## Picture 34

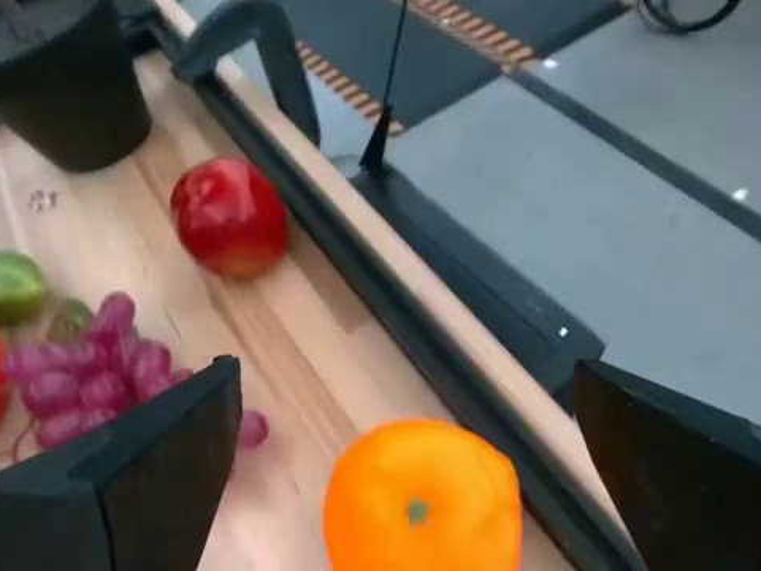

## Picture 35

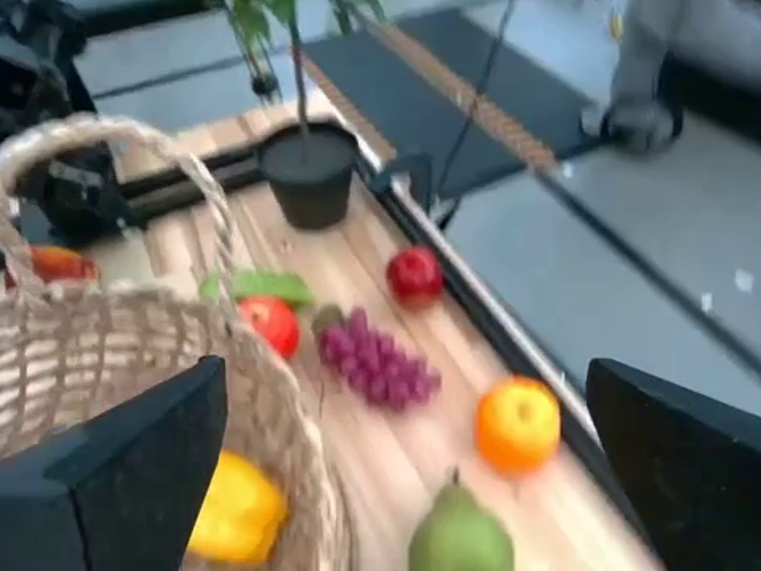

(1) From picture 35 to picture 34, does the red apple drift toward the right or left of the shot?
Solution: left
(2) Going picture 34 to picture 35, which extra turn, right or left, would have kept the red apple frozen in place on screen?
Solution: right
